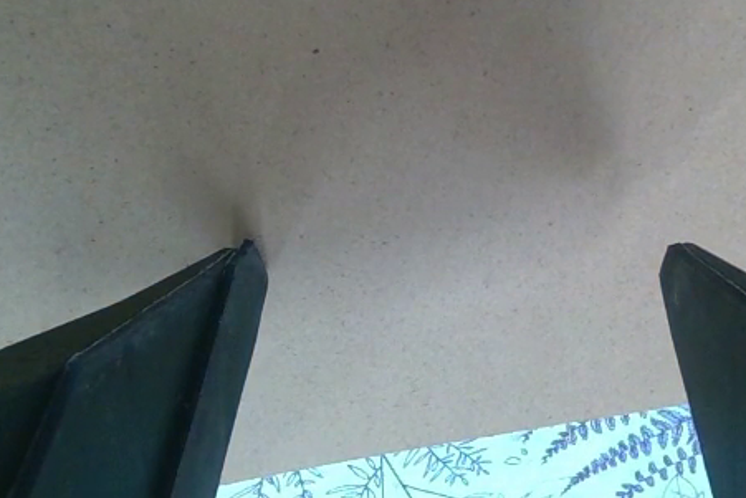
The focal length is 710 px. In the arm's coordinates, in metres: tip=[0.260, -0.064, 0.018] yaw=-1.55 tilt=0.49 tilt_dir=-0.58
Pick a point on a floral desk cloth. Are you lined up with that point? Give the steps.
Floral desk cloth: at (596, 485)
Going straight down, the gripper lands at: (445, 224)
Error right in the picture ≈ 0.048 m
Error up in the picture ≈ -0.106 m
Picture right, in the arm's axes = (cos(yaw), sin(yaw)) = (cos(-1.55), sin(-1.55)) = (0.021, -1.000)
Picture up, in the arm's axes = (-sin(yaw), cos(yaw)) = (1.000, 0.021)
Move = error right × picture right + error up × picture up = 0.048 × (0.021, -1.000) + (-0.106) × (1.000, 0.021) = (-0.105, -0.050) m
Goal = tip + move = (0.260, -0.064) + (-0.105, -0.050) = (0.155, -0.114) m
Length of the move = √((-0.105)² + (-0.050)²) = 0.116 m
Lined up (within 0.02 m)? 0.116 ≥ 0.02, so no
